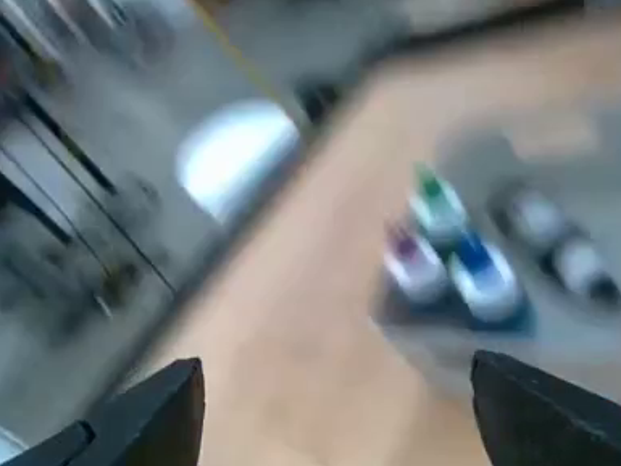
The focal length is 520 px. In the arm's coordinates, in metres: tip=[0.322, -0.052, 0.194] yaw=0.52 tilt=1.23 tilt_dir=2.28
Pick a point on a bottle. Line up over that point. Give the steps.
Bottle: pixel (415, 268)
Spot straight below the gripper: below the image
Offset right in the image ≈ 0.008 m
Offset up in the image ≈ 0.150 m
Image right, in the arm's axes = (cos(yaw), sin(yaw)) = (cos(0.52), sin(0.52)) = (0.868, 0.497)
Image up, in the arm's axes = (-sin(yaw), cos(yaw)) = (-0.497, 0.868)
Move = offset right × image right + offset up × image up = 0.008 × (0.868, 0.497) + 0.150 × (-0.497, 0.868) = (-0.068, 0.134) m
Goal = tip + move = (0.322, -0.052) + (-0.068, 0.134) = (0.254, 0.082) m
Length of the move = √((-0.068)² + 0.134²) = 0.150 m
Lined up before the move (within 0.02 m)? 0.150 ≥ 0.02, so no
